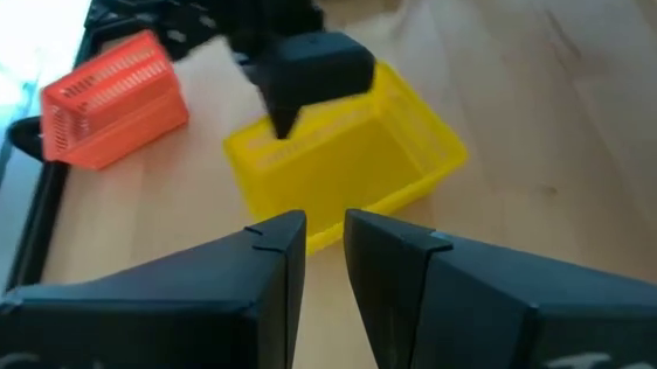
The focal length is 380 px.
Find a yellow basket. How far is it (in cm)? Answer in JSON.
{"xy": [368, 154], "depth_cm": 35.4}
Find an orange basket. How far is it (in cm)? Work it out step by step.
Location: (113, 104)
Edge pixels: (43, 142), (173, 72)
Span in the image = √((173 - 43)² + (142 - 72)²) = 148 px
Actual span ≈ 16.8 cm
Depth = focal length × actual span / span in the image = 380 × 16.8 / 148 = 43.1 cm
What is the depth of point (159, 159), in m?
0.42
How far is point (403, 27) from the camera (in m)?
0.42
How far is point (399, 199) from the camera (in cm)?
28.8
